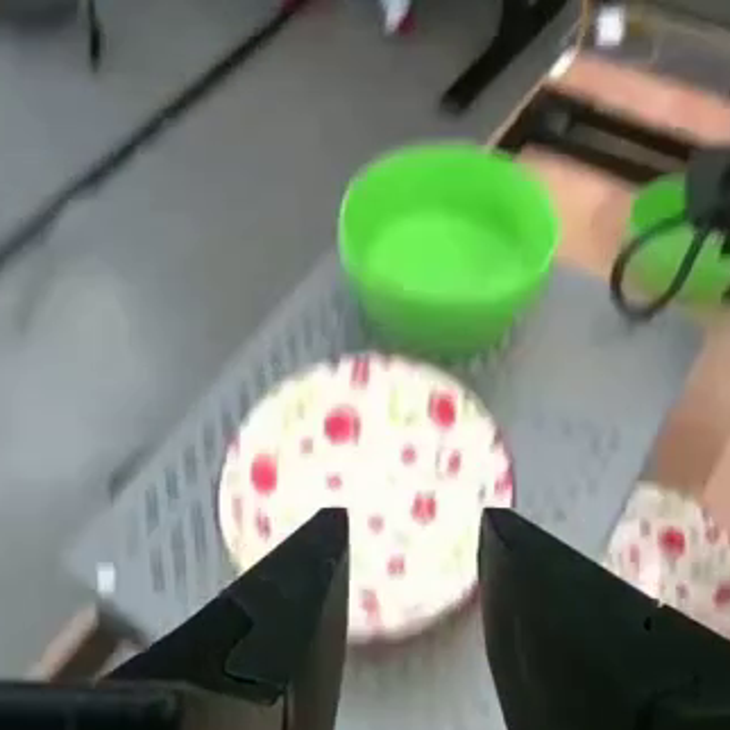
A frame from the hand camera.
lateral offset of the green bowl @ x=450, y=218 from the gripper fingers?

5.9 cm right.

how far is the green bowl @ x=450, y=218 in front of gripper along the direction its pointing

37.8 cm.

